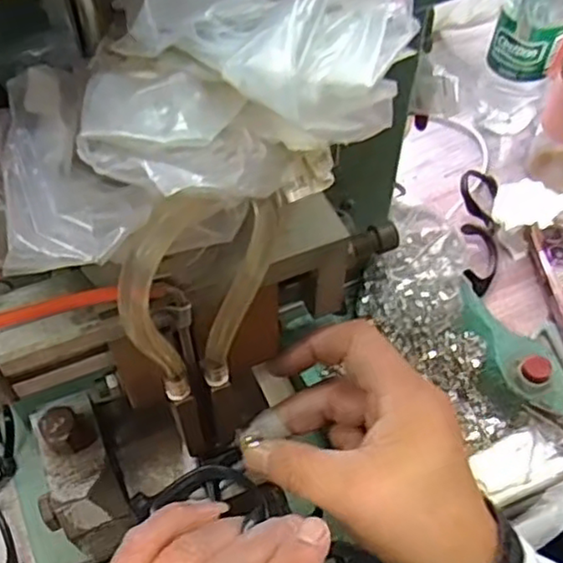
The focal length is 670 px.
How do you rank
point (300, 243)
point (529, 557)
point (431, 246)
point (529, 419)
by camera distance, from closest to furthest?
point (300, 243), point (529, 557), point (529, 419), point (431, 246)

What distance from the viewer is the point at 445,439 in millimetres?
256

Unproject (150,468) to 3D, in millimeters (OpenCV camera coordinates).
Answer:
(-62, 88, 305)

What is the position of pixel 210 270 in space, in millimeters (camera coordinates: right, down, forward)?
(-24, -3, 224)

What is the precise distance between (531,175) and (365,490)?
527mm

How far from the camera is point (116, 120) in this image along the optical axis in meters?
0.136

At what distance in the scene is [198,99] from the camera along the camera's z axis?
143 mm

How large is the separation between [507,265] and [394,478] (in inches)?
16.39

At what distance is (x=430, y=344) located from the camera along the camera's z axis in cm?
47.8

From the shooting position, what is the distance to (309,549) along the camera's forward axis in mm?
225

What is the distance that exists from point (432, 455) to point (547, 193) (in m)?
0.471

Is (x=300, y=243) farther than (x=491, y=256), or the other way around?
(x=491, y=256)

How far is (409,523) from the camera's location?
24.5 centimetres

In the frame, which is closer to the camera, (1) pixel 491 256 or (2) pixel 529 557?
(2) pixel 529 557

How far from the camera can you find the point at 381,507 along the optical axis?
0.248 m

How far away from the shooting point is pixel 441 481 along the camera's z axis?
250mm

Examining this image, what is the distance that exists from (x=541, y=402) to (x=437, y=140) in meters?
0.361

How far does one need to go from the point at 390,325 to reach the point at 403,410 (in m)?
0.220

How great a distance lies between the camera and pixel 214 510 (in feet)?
0.876

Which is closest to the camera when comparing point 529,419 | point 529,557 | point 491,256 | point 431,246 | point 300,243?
point 300,243

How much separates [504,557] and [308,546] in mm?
82

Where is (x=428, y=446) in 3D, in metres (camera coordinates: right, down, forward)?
(0.056, 0.064, 0.253)
